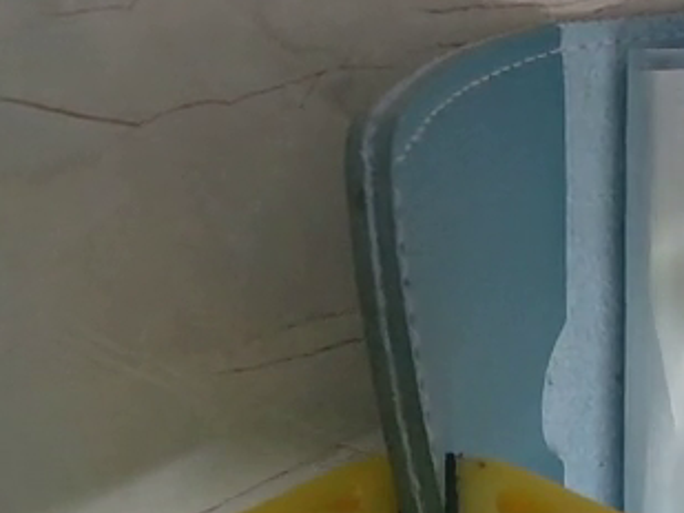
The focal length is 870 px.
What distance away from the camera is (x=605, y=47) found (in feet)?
0.369

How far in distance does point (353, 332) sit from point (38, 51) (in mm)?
50

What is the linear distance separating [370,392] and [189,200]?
0.036 metres

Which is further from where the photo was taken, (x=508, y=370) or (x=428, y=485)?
(x=508, y=370)

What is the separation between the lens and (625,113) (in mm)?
116

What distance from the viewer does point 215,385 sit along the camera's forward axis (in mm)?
107

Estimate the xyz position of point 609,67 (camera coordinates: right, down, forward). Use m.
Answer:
(0.036, -0.026, 0.113)

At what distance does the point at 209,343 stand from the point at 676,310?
62mm

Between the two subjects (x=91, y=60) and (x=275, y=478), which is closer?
(x=91, y=60)

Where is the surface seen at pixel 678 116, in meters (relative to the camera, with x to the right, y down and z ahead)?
(0.044, -0.018, 0.110)

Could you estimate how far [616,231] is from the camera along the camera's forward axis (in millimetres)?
120

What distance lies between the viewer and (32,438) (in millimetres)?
100

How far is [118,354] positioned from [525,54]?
0.061 meters

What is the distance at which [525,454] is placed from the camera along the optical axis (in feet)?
0.402

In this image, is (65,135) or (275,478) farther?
(275,478)

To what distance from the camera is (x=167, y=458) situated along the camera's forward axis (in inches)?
4.21

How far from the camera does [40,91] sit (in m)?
0.088

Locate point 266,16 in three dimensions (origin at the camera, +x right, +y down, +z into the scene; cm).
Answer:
(-0.8, -2.6, 9.4)

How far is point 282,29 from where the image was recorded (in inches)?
3.75

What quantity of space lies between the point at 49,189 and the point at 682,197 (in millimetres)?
78

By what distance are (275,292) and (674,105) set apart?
2.24 inches
